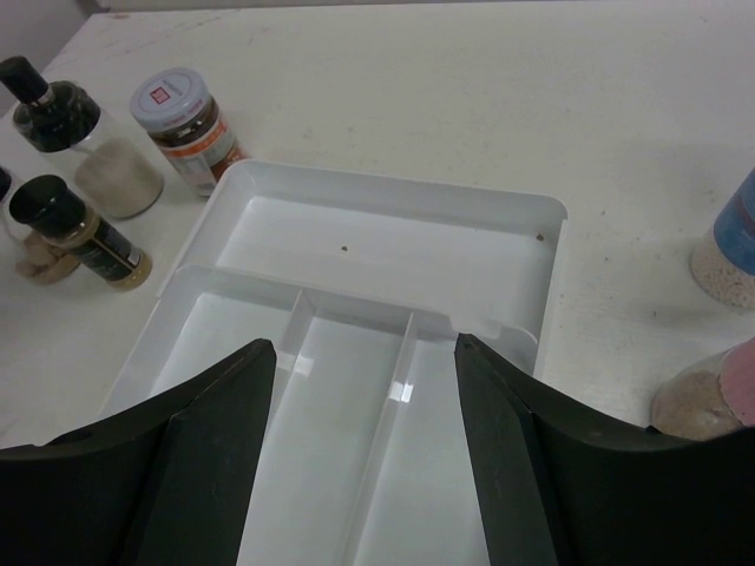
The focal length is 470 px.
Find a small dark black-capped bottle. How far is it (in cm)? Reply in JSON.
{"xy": [43, 203], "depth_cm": 30.9}
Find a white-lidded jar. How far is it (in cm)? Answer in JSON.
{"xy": [174, 106], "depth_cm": 35.0}
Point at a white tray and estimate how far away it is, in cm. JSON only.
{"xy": [362, 271], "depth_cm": 35.7}
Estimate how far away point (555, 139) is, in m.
0.388
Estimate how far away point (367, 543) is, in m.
0.267
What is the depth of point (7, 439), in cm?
34.6
